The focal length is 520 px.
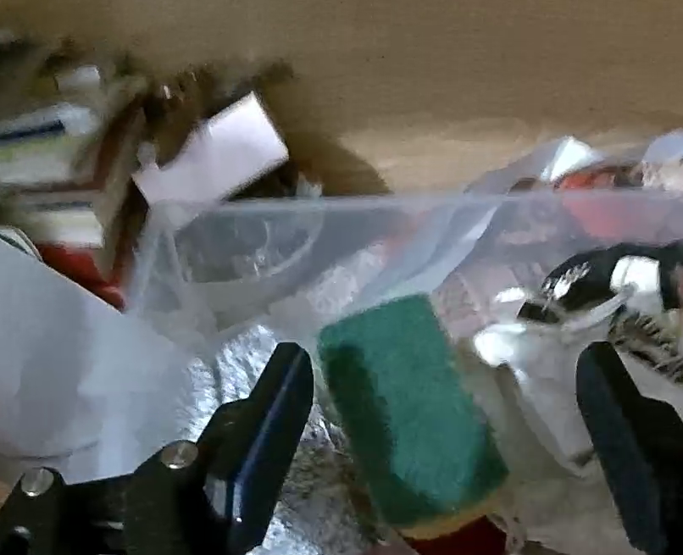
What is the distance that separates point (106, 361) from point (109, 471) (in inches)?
4.56

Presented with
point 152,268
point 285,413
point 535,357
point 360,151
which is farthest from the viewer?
point 360,151

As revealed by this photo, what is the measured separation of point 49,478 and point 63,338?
14.7 centimetres

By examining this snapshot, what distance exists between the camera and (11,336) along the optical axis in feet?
0.610

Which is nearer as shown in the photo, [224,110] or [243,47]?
[224,110]

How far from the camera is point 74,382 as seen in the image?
213 millimetres

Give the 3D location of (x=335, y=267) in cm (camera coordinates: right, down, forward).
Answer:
(-0.3, -0.5, 25.9)

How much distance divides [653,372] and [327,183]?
0.768ft

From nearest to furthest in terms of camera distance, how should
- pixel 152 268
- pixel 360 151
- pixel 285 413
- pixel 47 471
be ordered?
pixel 47 471 → pixel 285 413 → pixel 152 268 → pixel 360 151

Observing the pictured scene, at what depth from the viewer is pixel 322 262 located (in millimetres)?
256

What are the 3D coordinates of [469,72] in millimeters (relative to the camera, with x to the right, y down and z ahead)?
(77, -127, 298)

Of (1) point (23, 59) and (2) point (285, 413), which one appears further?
(1) point (23, 59)

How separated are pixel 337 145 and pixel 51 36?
0.634 feet

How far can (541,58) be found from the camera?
295 mm

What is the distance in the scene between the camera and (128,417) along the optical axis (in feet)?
0.444

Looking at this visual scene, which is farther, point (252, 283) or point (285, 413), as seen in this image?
point (252, 283)

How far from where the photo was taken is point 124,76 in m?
0.241

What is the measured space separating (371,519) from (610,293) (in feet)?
0.515

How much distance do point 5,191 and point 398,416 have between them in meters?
0.170

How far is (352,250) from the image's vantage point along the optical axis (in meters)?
0.258

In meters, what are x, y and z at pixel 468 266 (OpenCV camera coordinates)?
(0.071, -0.006, 0.287)

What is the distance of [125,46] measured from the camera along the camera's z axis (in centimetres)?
25.7

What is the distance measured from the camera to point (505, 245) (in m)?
0.274
